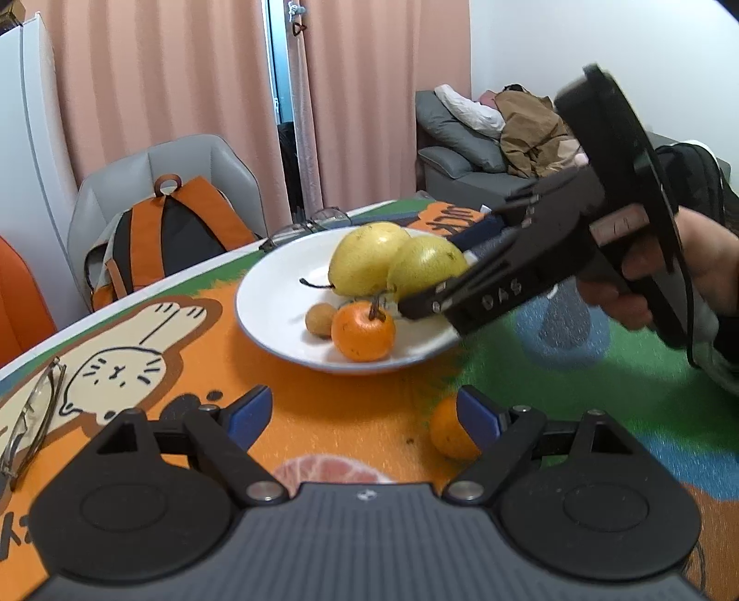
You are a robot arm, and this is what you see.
the cartoon mat at (x=194, y=352) observed depth	10.6 inches
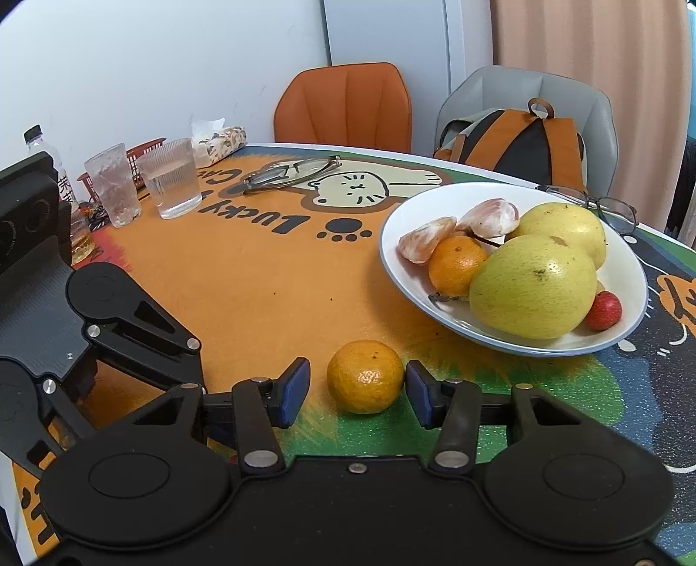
the white bowl at (x=627, y=261) observed depth	7.2 inches
